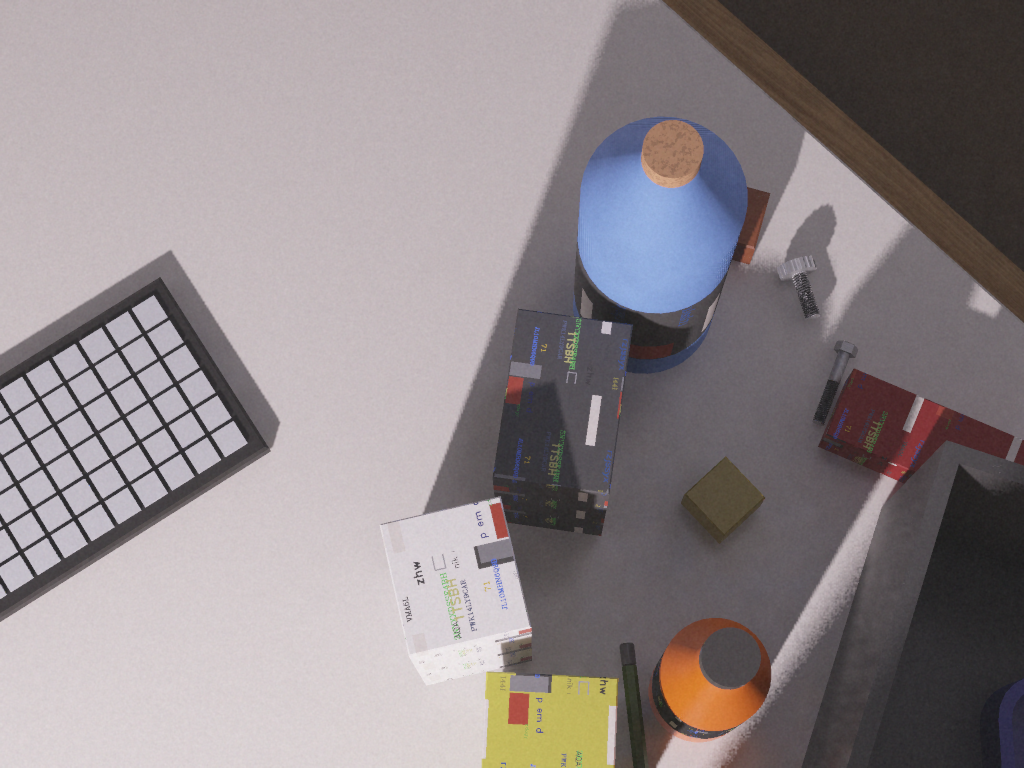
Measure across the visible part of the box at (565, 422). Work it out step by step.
Real size ~ 6.4 cm
Endpoints: (502, 414), (617, 430)
Apparent size = sqrt((617 - 502)**2 + (430 - 414)**2) = 116 px
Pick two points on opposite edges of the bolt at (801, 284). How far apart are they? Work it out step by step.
Real size ~ 3.9 cm
Endpoints: (793, 259), (813, 318)
Apparent size = sqrt((813 - 793)**2 + (318 - 259)**2) = 62 px
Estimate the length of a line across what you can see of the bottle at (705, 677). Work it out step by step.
Real size ~ 5.9 cm
Endpoints: (670, 642), (747, 719)
Apparent size = sqrt((747 - 670)**2 + (719 - 642)**2) = 109 px
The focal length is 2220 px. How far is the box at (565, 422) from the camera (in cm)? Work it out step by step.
Depth = focal length * real size / apparent size = 2220 * 6.4 / 116 = 122.5 cm
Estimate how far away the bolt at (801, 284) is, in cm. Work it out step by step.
Depth = focal length * real size / apparent size = 2220 * 3.9 / 62 = 139.6 cm
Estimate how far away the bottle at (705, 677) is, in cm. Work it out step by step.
Depth = focal length * real size / apparent size = 2220 * 5.9 / 109 = 120.2 cm
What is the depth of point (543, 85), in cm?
142.6
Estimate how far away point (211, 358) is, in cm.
137.7
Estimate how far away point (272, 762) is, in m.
1.337
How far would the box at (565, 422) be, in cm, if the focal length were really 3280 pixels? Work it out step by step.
Depth = focal length * real size / apparent size = 3280 * 6.4 / 116 = 181.0 cm
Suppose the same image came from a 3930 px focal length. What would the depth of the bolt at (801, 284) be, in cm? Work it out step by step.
Depth = focal length * real size / apparent size = 3930 * 3.9 / 62 = 247.2 cm
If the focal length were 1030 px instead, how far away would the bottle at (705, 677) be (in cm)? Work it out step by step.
Depth = focal length * real size / apparent size = 1030 * 5.9 / 109 = 55.8 cm
